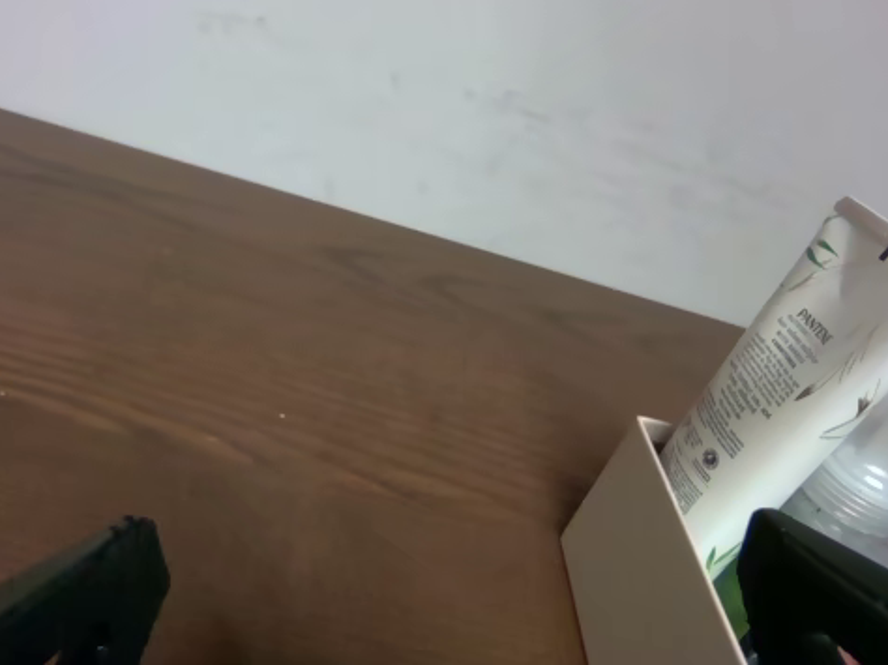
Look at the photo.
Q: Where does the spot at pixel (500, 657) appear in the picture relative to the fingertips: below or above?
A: In the picture, the spot at pixel (500, 657) is below the fingertips.
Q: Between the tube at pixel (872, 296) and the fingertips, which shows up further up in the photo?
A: In the photo, the tube at pixel (872, 296) appears further up.
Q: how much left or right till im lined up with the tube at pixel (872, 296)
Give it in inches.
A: Around 5.8 in to the right.
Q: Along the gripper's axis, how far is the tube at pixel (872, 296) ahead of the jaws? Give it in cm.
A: About 11.8 cm along the axis.
